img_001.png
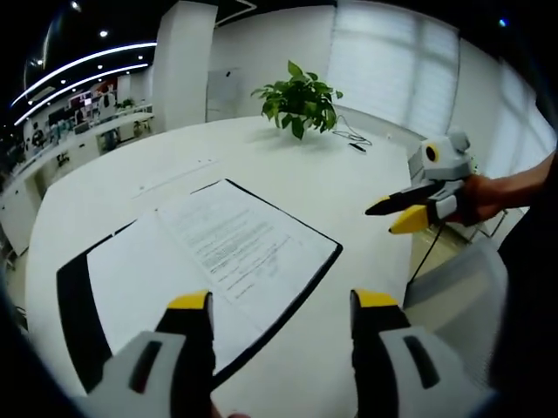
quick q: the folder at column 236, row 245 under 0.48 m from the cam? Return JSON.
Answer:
{"answer": true}
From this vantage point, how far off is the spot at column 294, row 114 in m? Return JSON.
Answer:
{"answer_m": 0.720}
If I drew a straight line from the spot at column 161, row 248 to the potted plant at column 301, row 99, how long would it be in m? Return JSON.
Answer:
{"answer_m": 0.758}
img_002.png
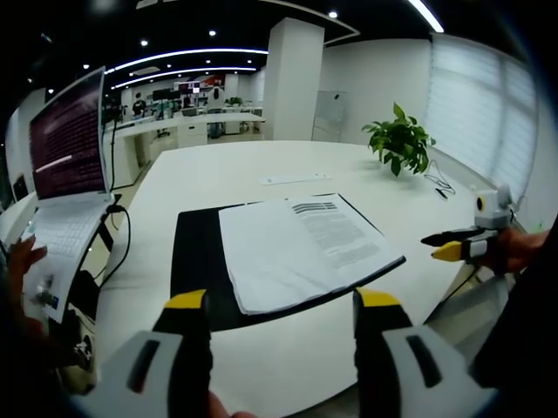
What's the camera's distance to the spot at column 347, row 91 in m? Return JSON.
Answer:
{"answer_m": 2.693}
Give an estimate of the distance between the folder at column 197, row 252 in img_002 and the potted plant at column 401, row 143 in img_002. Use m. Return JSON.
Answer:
{"answer_m": 0.955}
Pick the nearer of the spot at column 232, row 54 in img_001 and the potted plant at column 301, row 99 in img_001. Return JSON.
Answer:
{"answer": "potted plant at column 301, row 99 in img_001"}
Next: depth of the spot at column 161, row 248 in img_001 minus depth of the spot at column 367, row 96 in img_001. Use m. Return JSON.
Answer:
{"answer_m": -1.528}
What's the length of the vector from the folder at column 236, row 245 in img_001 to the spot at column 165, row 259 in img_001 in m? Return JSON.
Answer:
{"answer_m": 0.116}
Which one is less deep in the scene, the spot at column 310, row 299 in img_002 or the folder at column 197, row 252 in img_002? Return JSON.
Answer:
{"answer": "spot at column 310, row 299 in img_002"}
